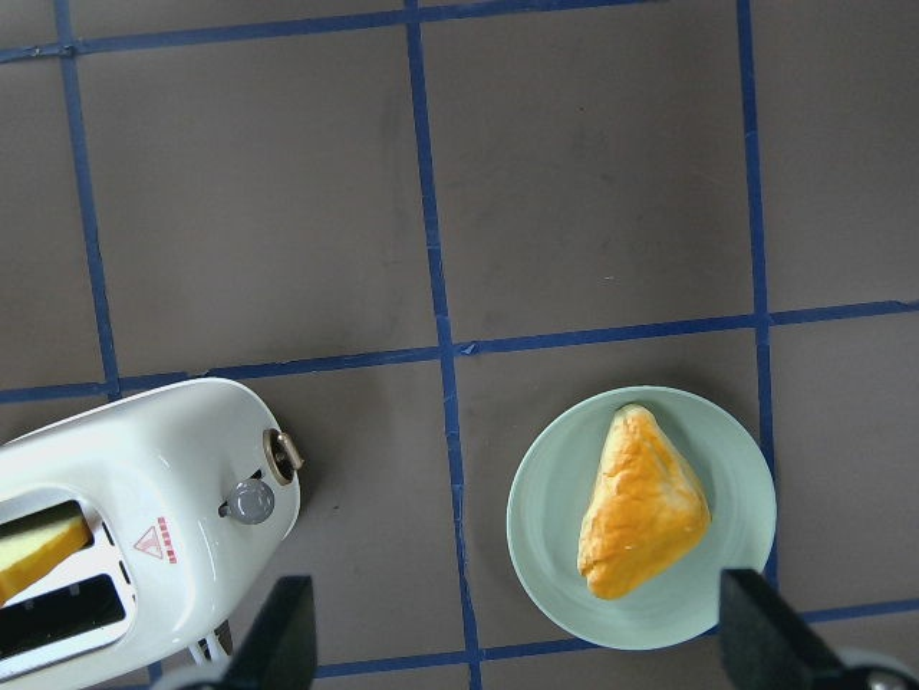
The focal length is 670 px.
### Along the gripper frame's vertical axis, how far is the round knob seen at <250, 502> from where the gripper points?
Down by 46 mm.

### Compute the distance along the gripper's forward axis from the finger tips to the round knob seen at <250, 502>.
Roughly 188 mm.

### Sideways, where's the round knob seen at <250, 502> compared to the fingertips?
Left by 124 mm.

